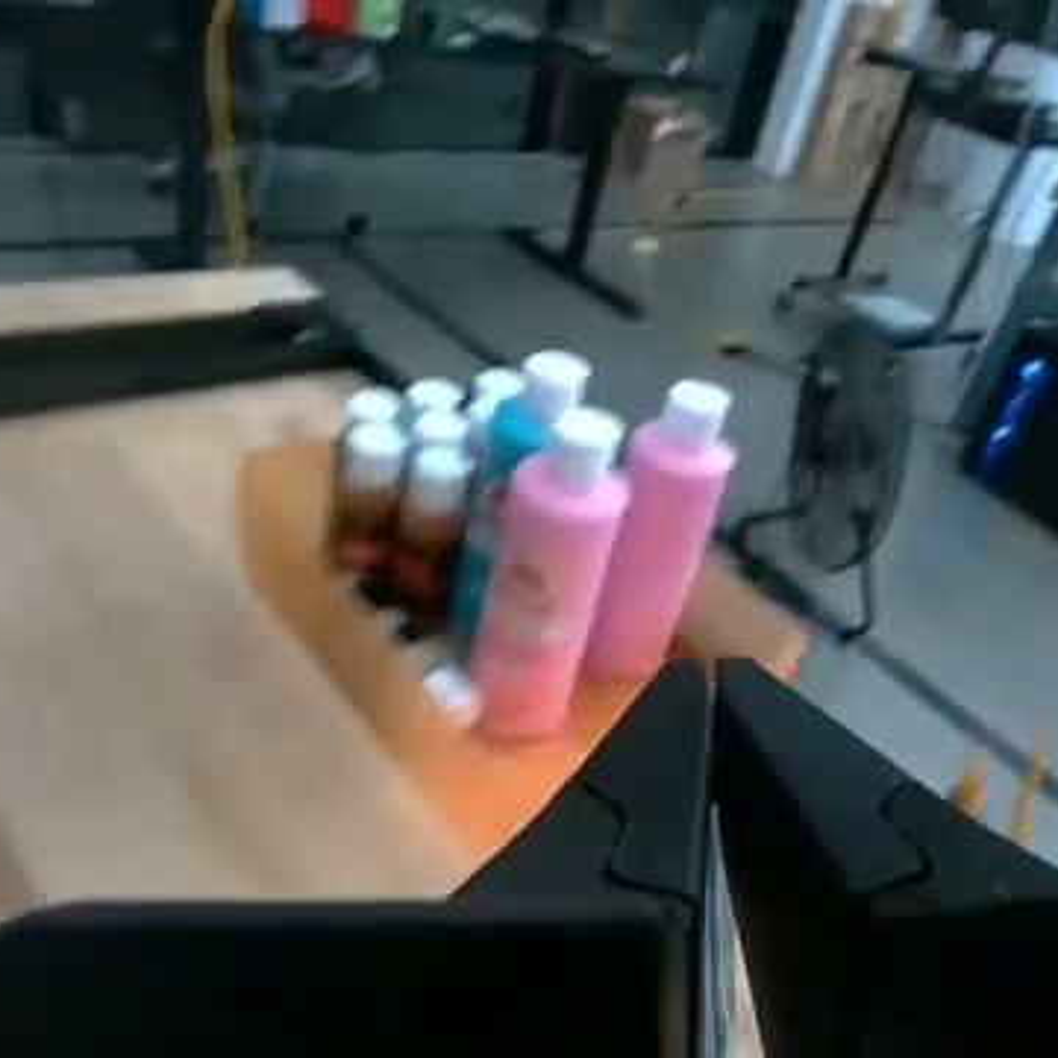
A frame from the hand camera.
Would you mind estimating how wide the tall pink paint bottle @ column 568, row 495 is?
4.5 cm
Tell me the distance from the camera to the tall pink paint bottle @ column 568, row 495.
39.0 cm
